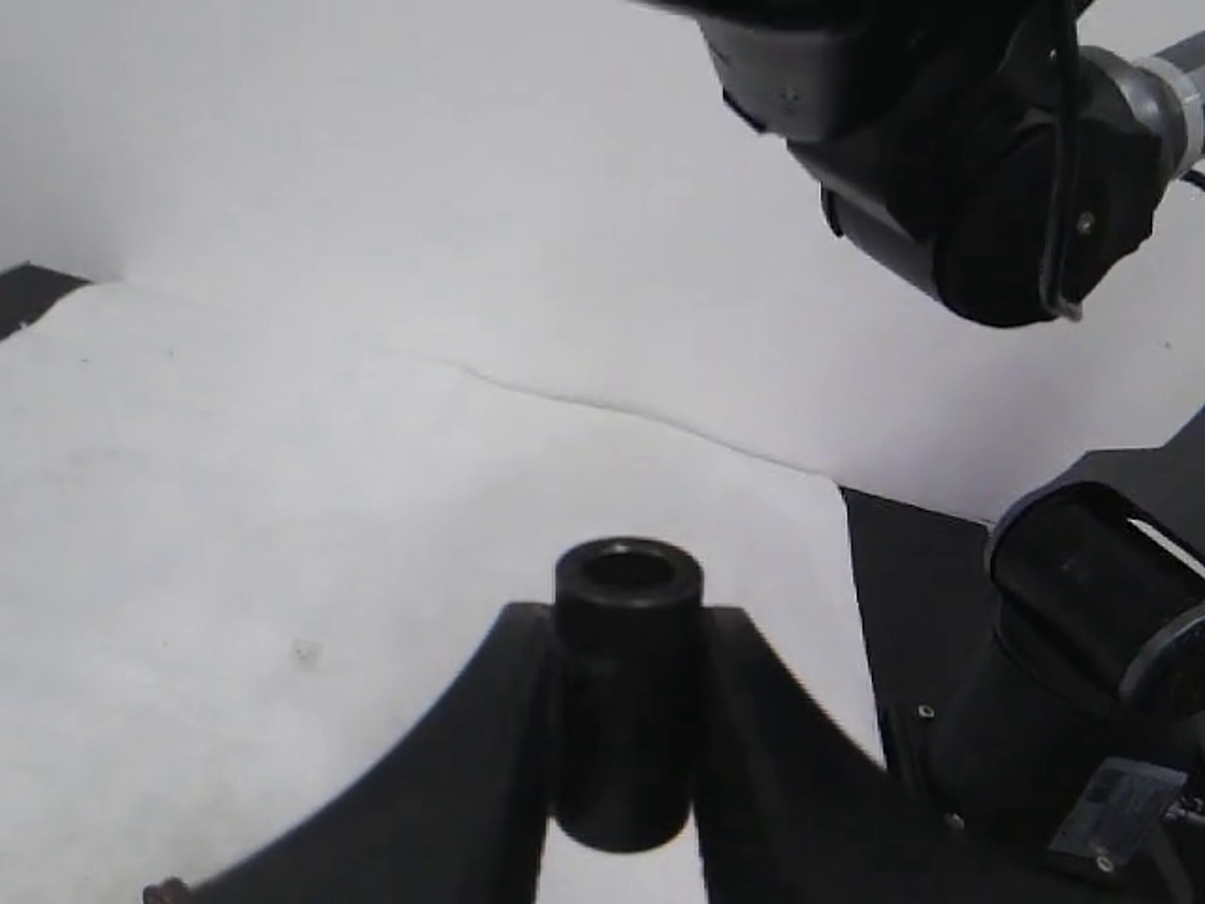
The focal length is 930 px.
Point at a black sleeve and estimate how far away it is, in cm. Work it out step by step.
Location: (627, 707)
Edges: (627, 537), (632, 851)
Apparent size = √((632 − 627)² + (851 − 537)²) = 314 px
Actual size ≈ 3.6 cm
Distance from the camera = focal length × actual size ÷ apparent size = 930 × 3.6 ÷ 314 = 10.7 cm
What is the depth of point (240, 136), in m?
0.652
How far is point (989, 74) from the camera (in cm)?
21.1
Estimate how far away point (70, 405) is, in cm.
58.2
